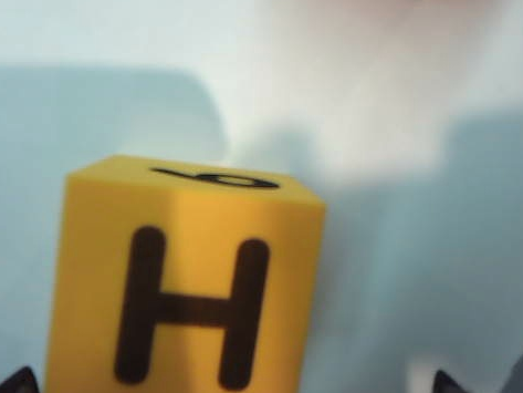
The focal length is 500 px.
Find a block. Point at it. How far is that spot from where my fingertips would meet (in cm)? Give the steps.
Where the fingertips would meet: pixel (232, 388), depth ≈ 9.5 cm
Block: pixel (187, 260), depth ≈ 10.1 cm
Forward = object depth - fingertip depth = 10.1 - 9.5 = 0.6 cm
Right of the fingertips ≈ -1.0 cm
Down from the fingertips ≈ -2.3 cm
Distance = √(forward² + right² + down²) = √(0.6² + (-1.0)² + (-2.3)²) = 2.6 cm
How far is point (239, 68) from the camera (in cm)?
14.7
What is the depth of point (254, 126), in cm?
15.0
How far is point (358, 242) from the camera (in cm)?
15.9
